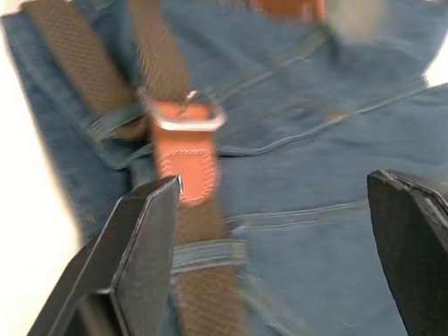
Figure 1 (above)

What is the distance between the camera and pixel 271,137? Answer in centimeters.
22.2
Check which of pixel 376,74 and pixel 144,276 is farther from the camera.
pixel 376,74
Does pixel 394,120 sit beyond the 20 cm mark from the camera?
yes
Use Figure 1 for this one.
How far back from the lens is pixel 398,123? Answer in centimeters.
26.3
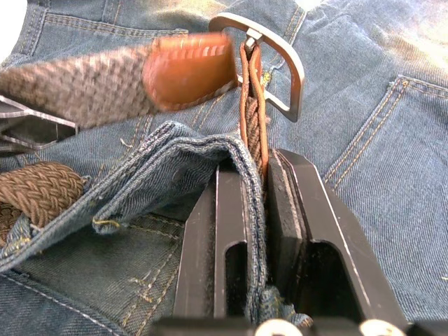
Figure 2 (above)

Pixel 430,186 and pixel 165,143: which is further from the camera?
pixel 430,186
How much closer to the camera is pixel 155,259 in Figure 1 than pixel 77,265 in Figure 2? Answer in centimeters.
2.9
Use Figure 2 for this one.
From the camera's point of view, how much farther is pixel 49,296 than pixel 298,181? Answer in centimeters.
3.2
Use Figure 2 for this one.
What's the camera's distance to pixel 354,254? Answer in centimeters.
5.6
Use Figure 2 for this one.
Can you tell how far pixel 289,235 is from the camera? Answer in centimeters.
5.8
